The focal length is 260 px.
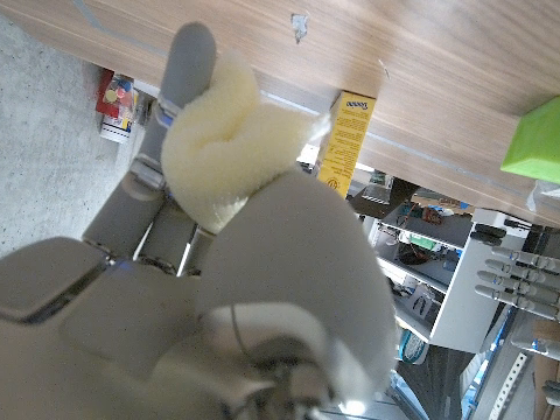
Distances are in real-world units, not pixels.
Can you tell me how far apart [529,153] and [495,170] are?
284mm

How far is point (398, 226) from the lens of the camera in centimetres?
258.0

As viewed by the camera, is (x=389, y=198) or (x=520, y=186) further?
(x=389, y=198)

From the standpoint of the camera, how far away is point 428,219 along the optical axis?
248.0 cm

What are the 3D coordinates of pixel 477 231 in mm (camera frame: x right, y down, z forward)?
(615, 65, 913)

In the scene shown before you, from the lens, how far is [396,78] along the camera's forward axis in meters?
0.30

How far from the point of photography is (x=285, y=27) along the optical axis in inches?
10.29

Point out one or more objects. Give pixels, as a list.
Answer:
- pale sponge [223, 148]

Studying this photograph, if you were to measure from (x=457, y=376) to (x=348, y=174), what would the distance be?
2.43 metres

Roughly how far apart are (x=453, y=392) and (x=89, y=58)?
2.79 meters

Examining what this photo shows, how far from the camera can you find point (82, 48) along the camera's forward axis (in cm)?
49.5

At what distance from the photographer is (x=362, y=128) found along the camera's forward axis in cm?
36.0

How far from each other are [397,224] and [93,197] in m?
2.46

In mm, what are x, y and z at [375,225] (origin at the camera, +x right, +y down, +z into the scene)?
(899, 144, 2665)

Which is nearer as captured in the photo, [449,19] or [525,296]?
[449,19]

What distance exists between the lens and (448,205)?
6.605 ft

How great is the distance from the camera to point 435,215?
2431 millimetres

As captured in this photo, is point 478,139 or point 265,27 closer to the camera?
point 265,27
